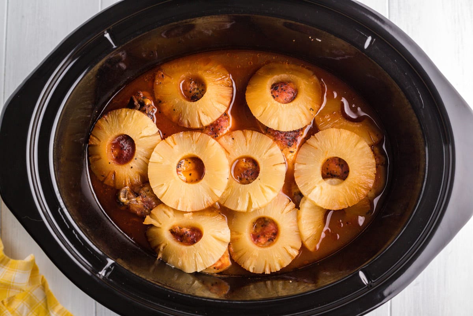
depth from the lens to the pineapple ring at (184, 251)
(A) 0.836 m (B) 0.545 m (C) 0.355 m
(B) 0.545 m
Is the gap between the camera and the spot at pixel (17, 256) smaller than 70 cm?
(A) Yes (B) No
(A) Yes
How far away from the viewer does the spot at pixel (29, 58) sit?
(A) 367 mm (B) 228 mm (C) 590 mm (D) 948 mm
(C) 590 mm
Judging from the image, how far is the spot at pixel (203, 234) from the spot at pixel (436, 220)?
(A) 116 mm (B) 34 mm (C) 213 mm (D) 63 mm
(C) 213 mm
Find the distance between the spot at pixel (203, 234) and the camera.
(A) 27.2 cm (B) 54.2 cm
(B) 54.2 cm
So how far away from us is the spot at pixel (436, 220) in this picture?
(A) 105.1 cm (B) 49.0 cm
(B) 49.0 cm
